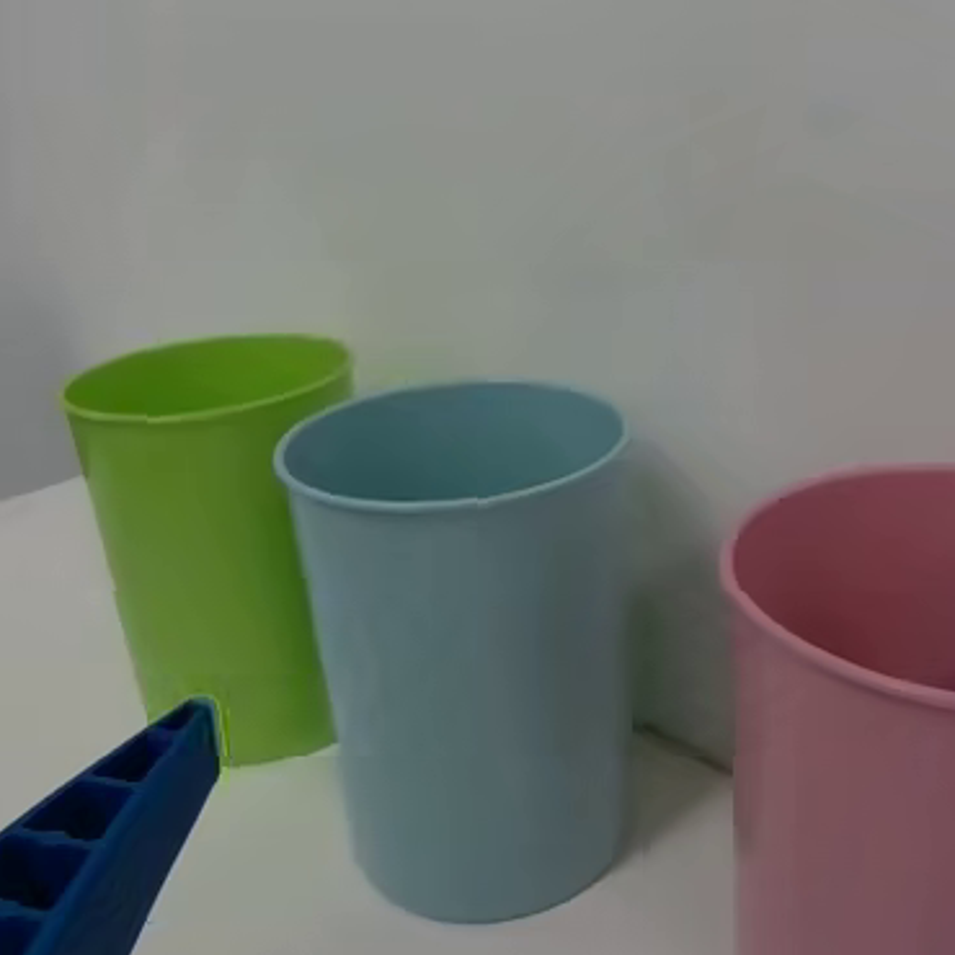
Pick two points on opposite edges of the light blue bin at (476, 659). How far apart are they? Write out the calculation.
Real size ~ 26.8 cm
Edge pixels: (442, 386), (546, 910)
Apparent size = sqrt((546 - 442)**2 + (910 - 386)**2) = 534 px
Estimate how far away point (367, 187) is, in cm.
62.7
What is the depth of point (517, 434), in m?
0.54
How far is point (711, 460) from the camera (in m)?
0.52
